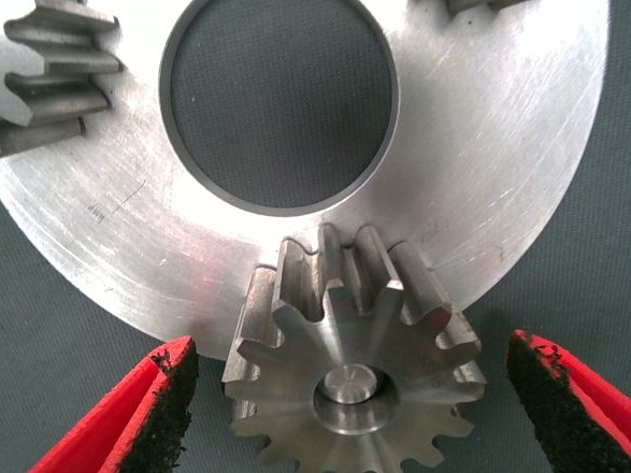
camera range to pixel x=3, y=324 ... 114 mm
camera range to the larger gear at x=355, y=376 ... 83 mm
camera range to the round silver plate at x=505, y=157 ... 92 mm
